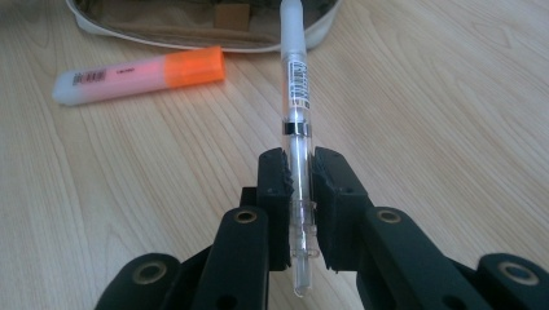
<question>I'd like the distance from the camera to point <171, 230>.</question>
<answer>Depth: 156 millimeters.</answer>
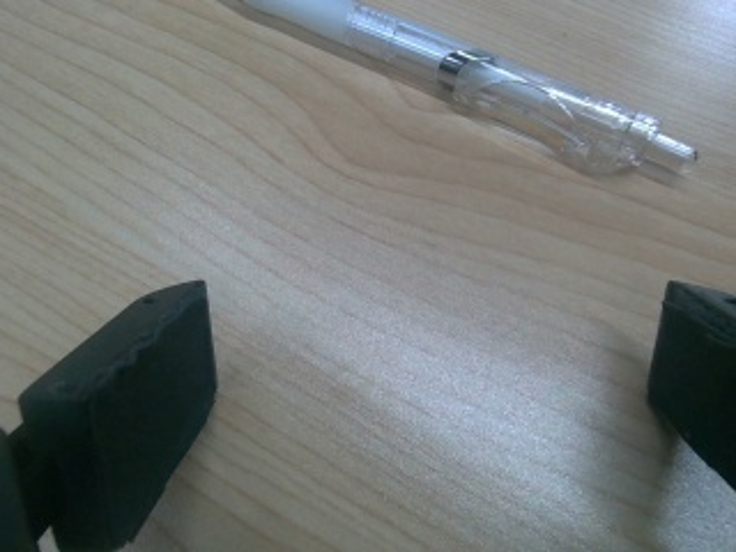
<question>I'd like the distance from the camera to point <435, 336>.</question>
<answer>Depth: 105 millimeters.</answer>
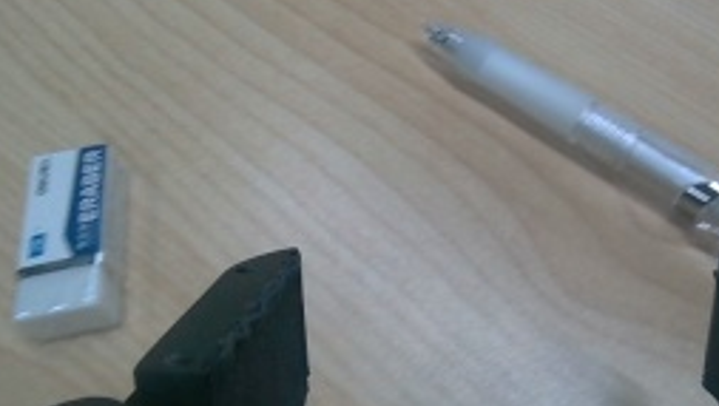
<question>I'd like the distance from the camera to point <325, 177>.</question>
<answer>Depth: 157 millimeters.</answer>
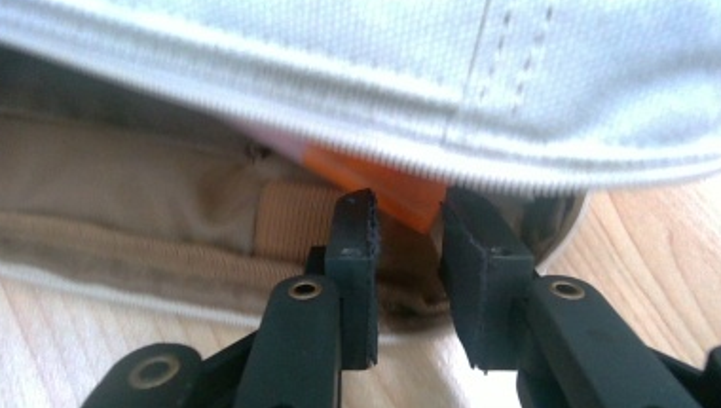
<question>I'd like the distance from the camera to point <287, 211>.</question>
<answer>Depth: 119 millimeters.</answer>
